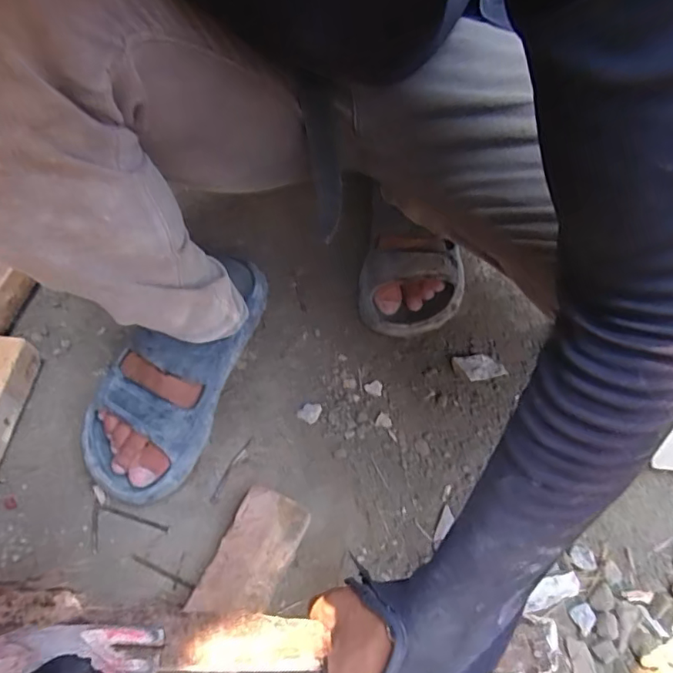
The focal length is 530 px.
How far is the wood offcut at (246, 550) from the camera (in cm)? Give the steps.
Edge pixels: (286, 496), (221, 613)
Real span ≈ 11.8 cm
Span in pixels = √((286 − 221)² + (613 − 496)²) = 134 px
Depth = focal length × real span ÷ span in pixels = 530 × 11.8 ÷ 134 = 46.7 cm
